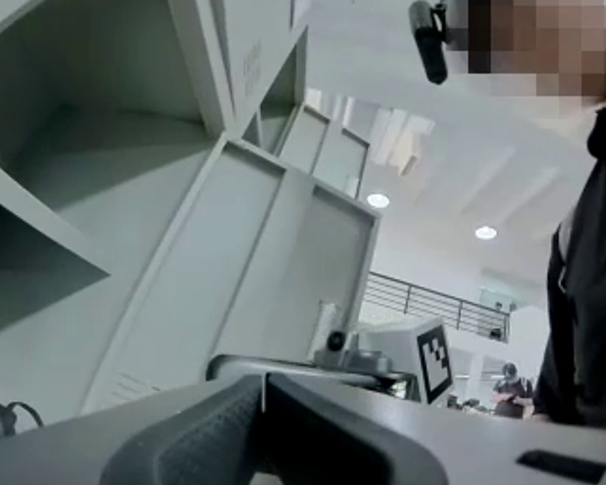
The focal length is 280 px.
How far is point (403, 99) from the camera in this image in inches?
65.21

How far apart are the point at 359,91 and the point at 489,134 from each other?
0.871m

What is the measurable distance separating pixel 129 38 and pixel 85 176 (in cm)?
21.4

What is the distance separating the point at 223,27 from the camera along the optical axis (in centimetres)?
26.4

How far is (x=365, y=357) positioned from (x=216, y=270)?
19.6cm

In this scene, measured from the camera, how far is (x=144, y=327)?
0.271 metres

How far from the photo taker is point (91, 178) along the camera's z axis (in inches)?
13.80

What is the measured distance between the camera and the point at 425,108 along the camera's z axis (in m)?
1.648

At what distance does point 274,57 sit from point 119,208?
0.376 m

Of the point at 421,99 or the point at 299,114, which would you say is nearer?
the point at 299,114

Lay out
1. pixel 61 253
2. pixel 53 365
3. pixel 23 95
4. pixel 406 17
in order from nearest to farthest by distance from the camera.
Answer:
pixel 53 365
pixel 61 253
pixel 23 95
pixel 406 17

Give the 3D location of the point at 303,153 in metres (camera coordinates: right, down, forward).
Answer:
(0.003, -0.252, 0.789)

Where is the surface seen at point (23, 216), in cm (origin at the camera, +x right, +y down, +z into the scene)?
(-22.1, -2.2, 16.4)

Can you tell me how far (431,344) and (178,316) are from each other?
25.1cm

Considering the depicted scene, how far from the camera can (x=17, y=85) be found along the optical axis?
317mm

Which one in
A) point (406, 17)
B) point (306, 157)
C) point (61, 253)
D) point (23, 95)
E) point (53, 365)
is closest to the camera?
point (53, 365)

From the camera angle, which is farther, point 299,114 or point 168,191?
point 299,114

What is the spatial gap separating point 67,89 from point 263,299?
507 millimetres

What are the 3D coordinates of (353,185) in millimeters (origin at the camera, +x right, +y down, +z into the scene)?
(153, -168, 840)

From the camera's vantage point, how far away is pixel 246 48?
336mm

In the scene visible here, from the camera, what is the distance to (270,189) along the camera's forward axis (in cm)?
38.2

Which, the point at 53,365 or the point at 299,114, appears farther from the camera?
the point at 299,114

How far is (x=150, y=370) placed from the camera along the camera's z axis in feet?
0.849
